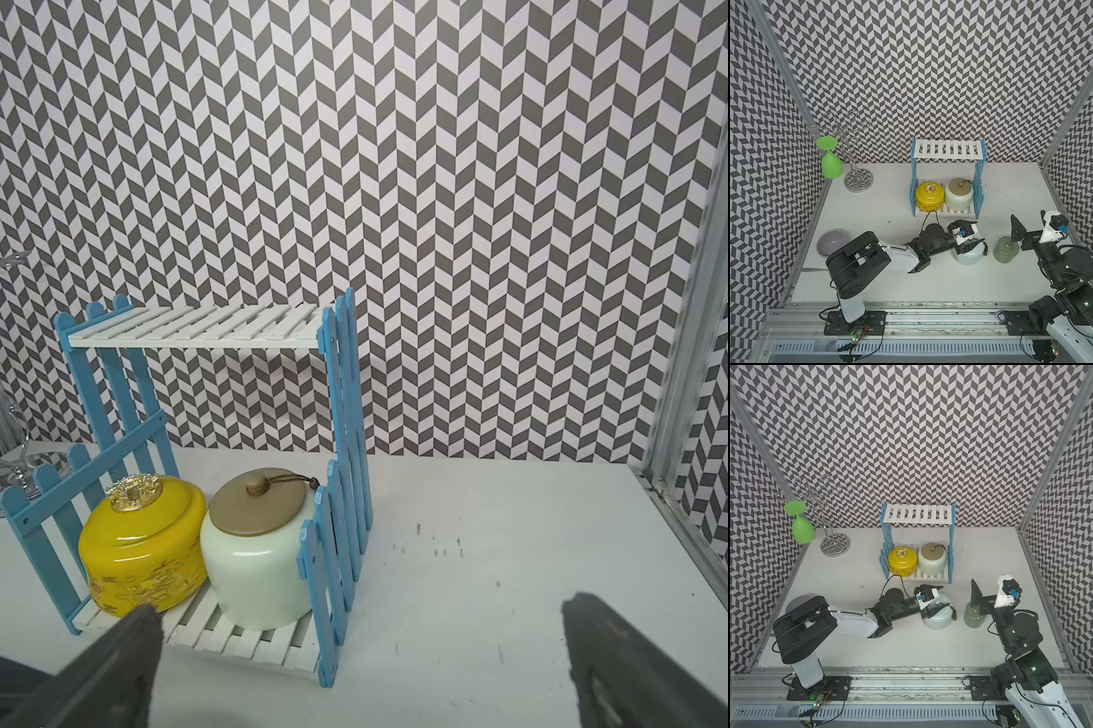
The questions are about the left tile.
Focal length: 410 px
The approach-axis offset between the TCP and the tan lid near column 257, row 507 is 24 cm.
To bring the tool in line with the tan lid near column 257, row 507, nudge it left.
